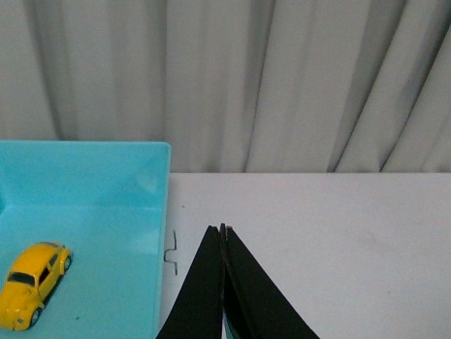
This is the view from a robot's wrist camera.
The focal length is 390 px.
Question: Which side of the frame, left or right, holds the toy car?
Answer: left

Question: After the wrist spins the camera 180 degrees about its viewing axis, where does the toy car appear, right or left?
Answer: right

